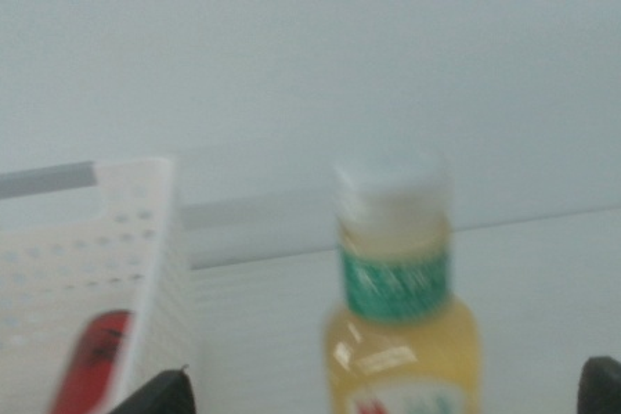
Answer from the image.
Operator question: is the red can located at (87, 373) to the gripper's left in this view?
Yes
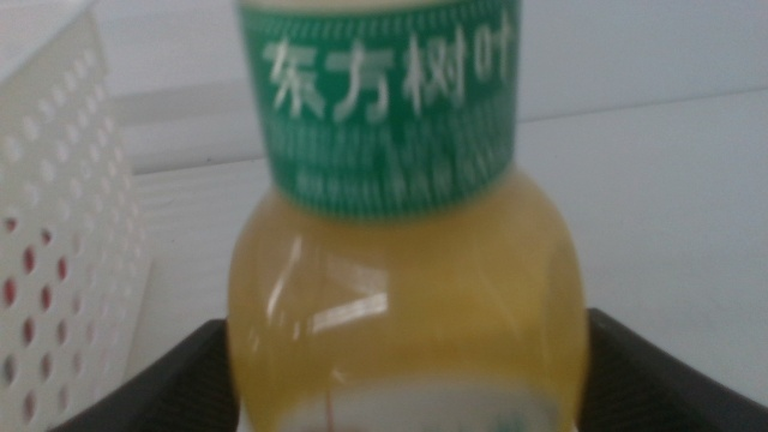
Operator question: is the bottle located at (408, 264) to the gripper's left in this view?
No
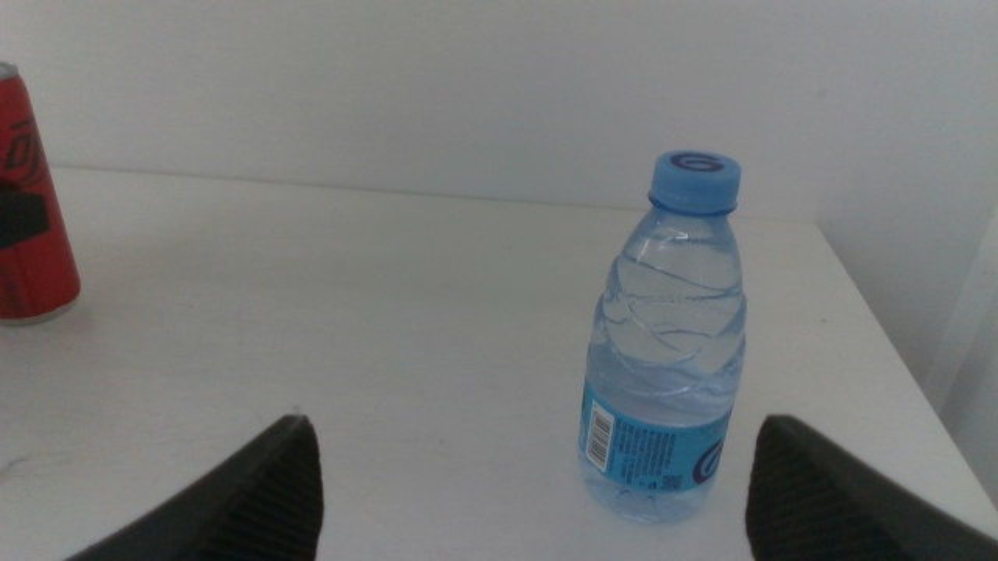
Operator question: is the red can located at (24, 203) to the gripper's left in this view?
Yes
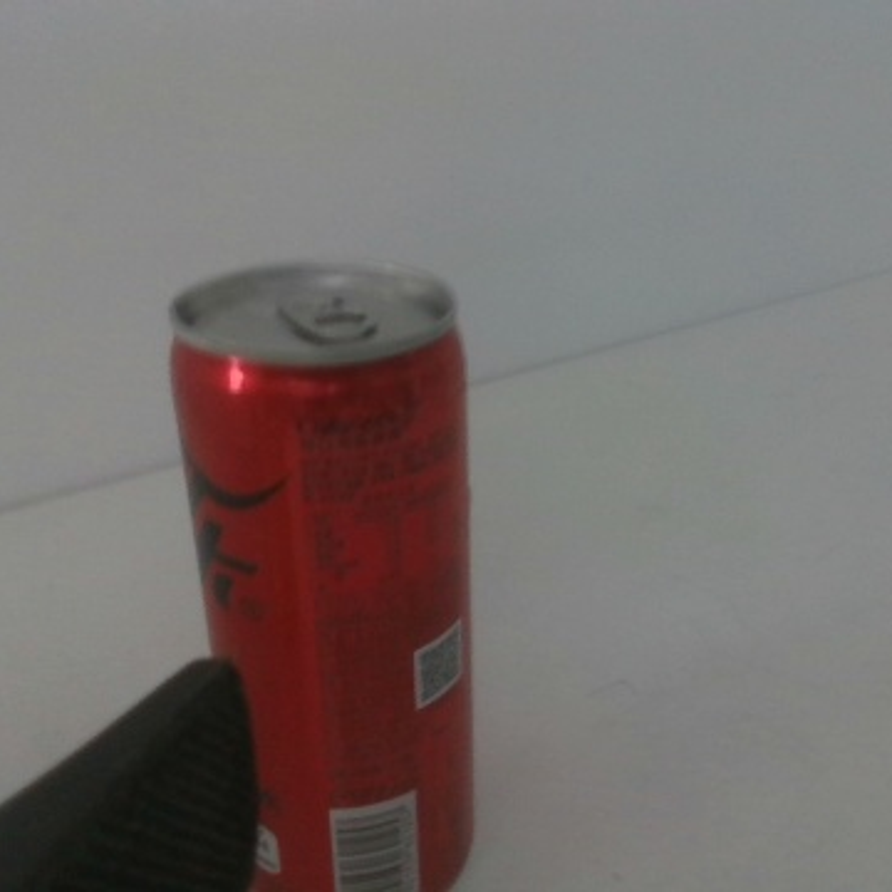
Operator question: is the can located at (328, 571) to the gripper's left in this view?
Yes
